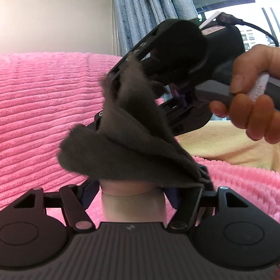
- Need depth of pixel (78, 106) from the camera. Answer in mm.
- 439 mm
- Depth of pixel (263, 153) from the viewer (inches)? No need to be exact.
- 16 in
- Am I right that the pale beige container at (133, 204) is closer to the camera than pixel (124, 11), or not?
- Yes
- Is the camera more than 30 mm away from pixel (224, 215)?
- Yes
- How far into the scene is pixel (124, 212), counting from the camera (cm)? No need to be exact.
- 12 cm
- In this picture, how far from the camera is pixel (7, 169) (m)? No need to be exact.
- 0.30 m
